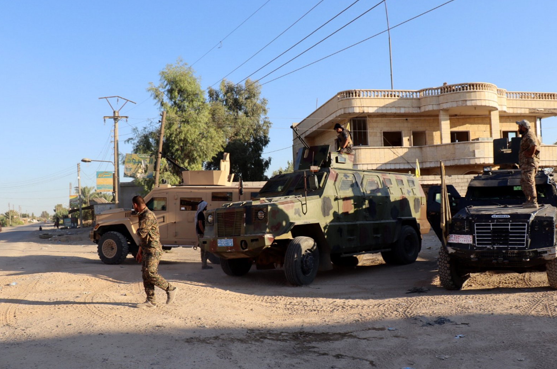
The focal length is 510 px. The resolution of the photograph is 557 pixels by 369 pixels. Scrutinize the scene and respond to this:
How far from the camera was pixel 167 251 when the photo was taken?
670 inches

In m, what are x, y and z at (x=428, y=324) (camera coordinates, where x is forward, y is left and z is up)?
(5.82, -1.72, -1.61)

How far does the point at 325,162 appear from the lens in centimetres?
1082

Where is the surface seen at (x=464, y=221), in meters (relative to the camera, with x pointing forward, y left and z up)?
(7.68, -2.82, -0.56)

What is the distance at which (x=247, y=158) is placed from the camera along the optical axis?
3668 cm

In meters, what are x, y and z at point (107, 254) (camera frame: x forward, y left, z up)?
(13.07, 4.42, -1.81)

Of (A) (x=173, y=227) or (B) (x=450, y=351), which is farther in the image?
(A) (x=173, y=227)

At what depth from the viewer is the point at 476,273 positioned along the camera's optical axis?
9.76 meters

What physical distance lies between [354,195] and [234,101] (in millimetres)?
30845

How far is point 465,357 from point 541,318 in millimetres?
1676

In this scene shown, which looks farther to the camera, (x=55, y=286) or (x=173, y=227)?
(x=173, y=227)

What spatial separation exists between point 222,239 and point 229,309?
2141mm

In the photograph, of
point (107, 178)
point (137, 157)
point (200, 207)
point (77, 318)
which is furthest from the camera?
point (107, 178)

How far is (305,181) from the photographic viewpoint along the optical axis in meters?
9.08

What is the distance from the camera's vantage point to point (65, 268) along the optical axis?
1159cm

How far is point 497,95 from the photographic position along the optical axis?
88.4ft

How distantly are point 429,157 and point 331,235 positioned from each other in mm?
18199

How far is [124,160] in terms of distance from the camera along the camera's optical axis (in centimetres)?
2567

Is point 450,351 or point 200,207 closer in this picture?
point 450,351

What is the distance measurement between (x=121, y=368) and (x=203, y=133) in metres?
26.0

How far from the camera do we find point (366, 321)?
616 cm

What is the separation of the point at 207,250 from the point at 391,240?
4.36 meters

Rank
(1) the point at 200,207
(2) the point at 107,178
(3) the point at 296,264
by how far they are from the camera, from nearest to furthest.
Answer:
(3) the point at 296,264, (1) the point at 200,207, (2) the point at 107,178
